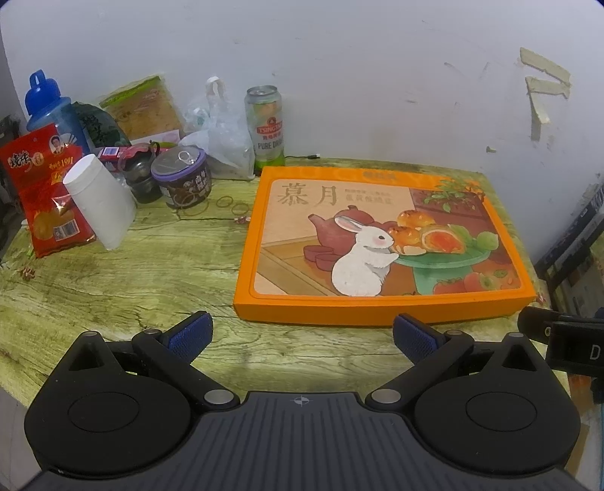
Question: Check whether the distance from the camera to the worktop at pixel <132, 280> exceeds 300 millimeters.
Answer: yes

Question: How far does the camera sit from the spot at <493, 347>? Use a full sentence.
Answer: The range from the camera to the spot at <493, 347> is 81 millimeters.

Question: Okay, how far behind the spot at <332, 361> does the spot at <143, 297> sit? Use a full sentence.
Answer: The depth gap between the spot at <332, 361> and the farther spot at <143, 297> is 55 millimeters.

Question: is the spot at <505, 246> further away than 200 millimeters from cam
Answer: yes

